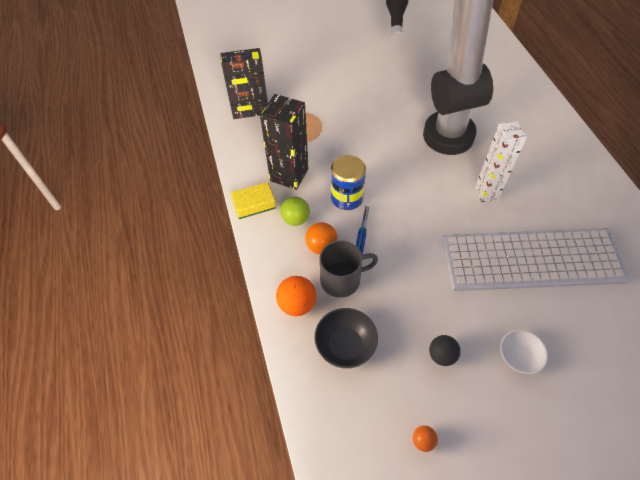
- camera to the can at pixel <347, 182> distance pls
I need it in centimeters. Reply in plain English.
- Along the camera's viewing axis, the can at pixel <347, 182> is 108.0 cm out.
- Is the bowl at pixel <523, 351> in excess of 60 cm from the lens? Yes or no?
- yes
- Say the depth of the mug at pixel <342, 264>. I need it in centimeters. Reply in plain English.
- The estimated depth of the mug at pixel <342, 264> from the camera is 108.9 cm.
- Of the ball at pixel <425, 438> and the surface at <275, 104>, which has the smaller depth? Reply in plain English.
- Of the two, the ball at pixel <425, 438> and the surface at <275, 104>, the one nearest the camera is the ball at pixel <425, 438>.
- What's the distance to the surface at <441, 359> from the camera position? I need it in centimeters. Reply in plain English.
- From where the picture was taken, the surface at <441, 359> is about 93.5 cm away.
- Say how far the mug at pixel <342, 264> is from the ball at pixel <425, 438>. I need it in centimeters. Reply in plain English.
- As the crow flies, the mug at pixel <342, 264> to the ball at pixel <425, 438> is 38.2 cm.
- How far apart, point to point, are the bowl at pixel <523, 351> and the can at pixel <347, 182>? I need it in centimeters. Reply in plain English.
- The straight-line distance between the bowl at pixel <523, 351> and the can at pixel <347, 182> is 47.7 cm.
